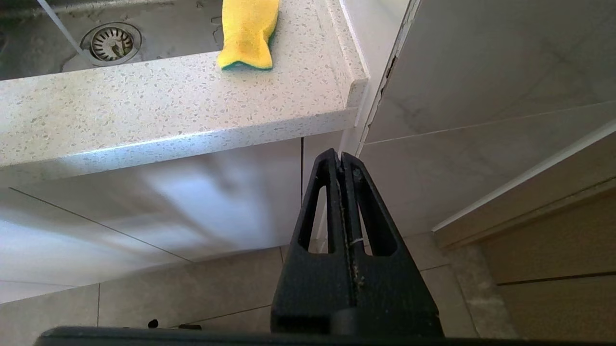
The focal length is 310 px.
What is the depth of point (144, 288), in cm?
111.7
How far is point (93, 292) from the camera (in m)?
1.106
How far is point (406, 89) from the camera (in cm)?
25.5
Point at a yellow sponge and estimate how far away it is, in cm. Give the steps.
Location: (249, 15)
Edge pixels: (223, 32), (270, 36)
Apparent size = √((270 - 223)² + (36 - 32)²) = 47 px
Actual size ≈ 4.9 cm
Distance = focal length · actual size / apparent size = 310 · 4.9 / 47 = 32.3 cm
